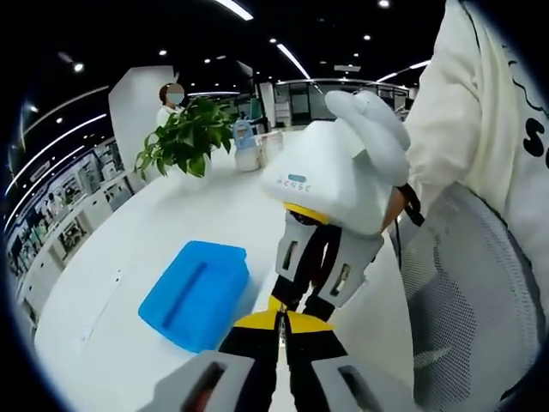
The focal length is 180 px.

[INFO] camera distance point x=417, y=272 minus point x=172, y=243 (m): -0.131
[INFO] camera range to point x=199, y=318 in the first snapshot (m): 0.219
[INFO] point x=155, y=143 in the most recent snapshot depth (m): 0.450
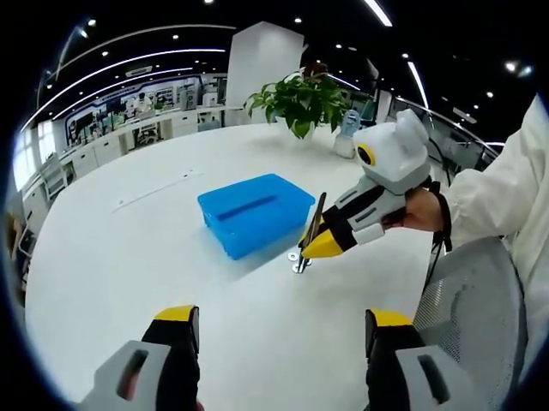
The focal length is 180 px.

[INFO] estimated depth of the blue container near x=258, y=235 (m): 0.254
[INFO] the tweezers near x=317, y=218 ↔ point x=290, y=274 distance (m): 0.092
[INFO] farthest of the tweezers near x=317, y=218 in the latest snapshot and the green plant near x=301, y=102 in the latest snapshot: green plant
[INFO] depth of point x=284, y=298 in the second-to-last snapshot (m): 0.152
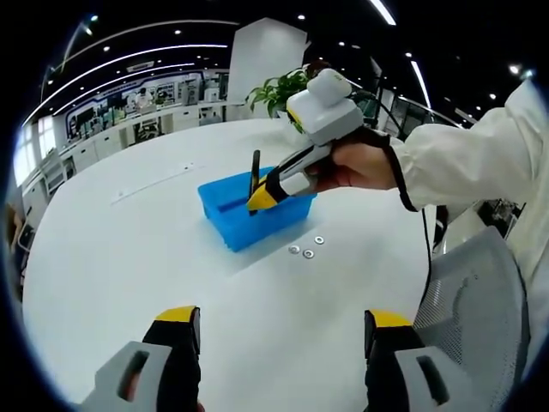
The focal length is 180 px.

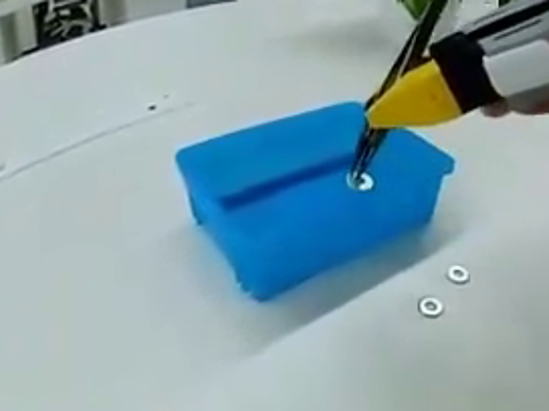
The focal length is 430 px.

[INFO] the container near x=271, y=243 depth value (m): 0.233
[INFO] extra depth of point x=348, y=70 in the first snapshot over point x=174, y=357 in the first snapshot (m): 3.349
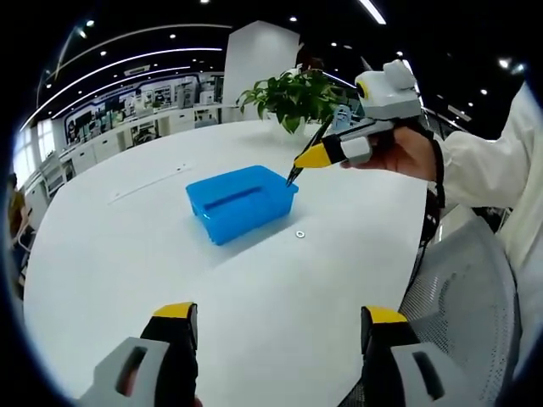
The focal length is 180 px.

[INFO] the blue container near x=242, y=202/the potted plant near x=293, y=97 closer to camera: blue container
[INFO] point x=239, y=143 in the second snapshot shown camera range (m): 0.693
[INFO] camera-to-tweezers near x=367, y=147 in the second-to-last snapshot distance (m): 0.225
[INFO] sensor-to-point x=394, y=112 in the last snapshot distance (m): 0.146
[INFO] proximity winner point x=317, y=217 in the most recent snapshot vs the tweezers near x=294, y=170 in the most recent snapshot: tweezers near x=294, y=170 in the most recent snapshot
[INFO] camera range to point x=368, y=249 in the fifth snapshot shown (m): 0.284
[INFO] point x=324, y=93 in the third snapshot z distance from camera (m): 0.142
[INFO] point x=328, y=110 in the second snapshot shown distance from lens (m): 0.537
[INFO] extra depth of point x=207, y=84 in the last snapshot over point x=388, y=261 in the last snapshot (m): 4.045
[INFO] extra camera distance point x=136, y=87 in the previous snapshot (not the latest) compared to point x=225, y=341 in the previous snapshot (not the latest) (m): 0.317
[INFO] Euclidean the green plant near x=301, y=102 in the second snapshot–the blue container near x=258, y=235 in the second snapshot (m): 0.475
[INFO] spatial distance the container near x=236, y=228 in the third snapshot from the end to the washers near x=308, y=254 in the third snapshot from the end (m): 0.112
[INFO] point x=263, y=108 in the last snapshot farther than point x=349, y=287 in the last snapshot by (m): 0.392
